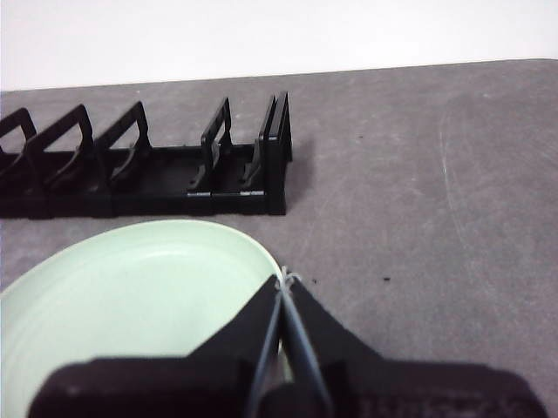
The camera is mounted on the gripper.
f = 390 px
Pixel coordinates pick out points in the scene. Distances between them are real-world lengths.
If I drew a straight line from the point at (x=351, y=64) to the point at (x=95, y=322), how long would it be?
622mm.
Find the distance between the point at (x=85, y=229) and the camera.
370mm.
Estimate depth: the point at (x=53, y=185).
404mm.
Depth to the point at (x=463, y=246), please.
312mm.
What's the range from the camera to the point at (x=351, y=64)?
724mm.
